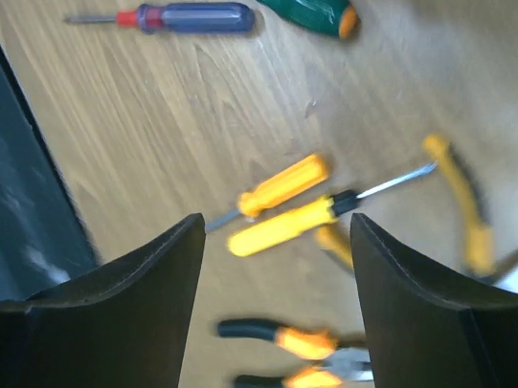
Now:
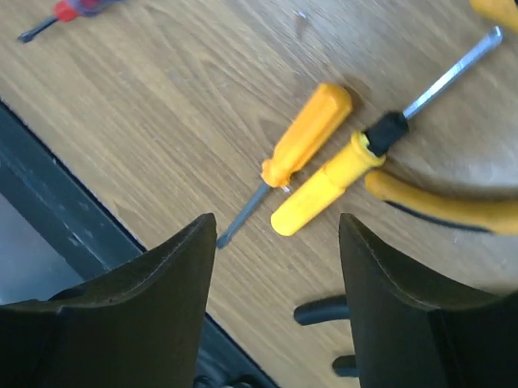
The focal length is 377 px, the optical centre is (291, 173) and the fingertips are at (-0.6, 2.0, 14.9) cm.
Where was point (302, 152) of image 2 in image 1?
[279, 196]
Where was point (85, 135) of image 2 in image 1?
[80, 115]
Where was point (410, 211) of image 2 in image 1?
[338, 263]
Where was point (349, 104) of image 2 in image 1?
[326, 175]
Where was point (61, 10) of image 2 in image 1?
[123, 19]
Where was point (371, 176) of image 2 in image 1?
[322, 229]
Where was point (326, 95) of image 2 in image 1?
[312, 162]
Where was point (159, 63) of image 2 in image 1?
[186, 88]
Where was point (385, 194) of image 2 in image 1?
[327, 245]
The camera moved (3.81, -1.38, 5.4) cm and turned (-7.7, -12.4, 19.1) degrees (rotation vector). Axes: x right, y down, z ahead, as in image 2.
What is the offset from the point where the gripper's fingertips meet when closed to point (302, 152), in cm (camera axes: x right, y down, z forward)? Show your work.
Same point in image 1: (279, 196)
Lens distortion: small
Without the rotation = (279, 196) rotated by (7.7, 12.4, -19.1) degrees = (360, 135)
Disparity in x = 360 - 302 = 58 px
Pixels from centre = 360 - 291 = 69 px
Depth = (focal length × move right - pixels from centre × move ahead) / disparity = (377 × 3.81 - 69 × 5.4) / 58 = (1436.37 - 372.6) / 58 = 1063.77 / 58 = 18.3 cm
Right of the camera = (x - centre x) × depth / focal length = (302 - 291) × 18.3 / 377 = 0.5 cm
Down from the camera = (y - centre y) × depth / focal length = (152 - 173) × 18.3 / 377 = -1.0 cm
From the fingertips = (right, down, depth) - fingertips = (0.5, -1.0, 18.3) - (-0.6, 2.0, 14.9) = (1.1, -3.0, 3.4) cm
Between the fingers? no
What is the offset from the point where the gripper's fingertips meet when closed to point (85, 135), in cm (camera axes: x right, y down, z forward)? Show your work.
Same point in image 1: (80, 115)
Lens distortion: small
Without the rotation = (80, 115) rotated by (7.7, 12.4, -19.1) degrees = (159, 125)
Disparity in x = 159 - 85 = 74 px
Pixels from centre = 159 - 291 = -132 px
Depth = (focal length × move right - pixels from centre × move ahead) / disparity = (377 × 3.81 - (-132) × 5.4) / 74 = (1436.37 - (-712.8)) / 74 = 2149.17 / 74 = 29.0 cm
Right of the camera ≈ -16.0 cm
Down from the camera ≈ -3.0 cm
From the fingertips = (right, down, depth) - fingertips = (-16.0, -3.0, 29.0) - (-0.6, 2.0, 14.9) = (-15.4, -5.0, 14.1) cm
Between the fingers? no
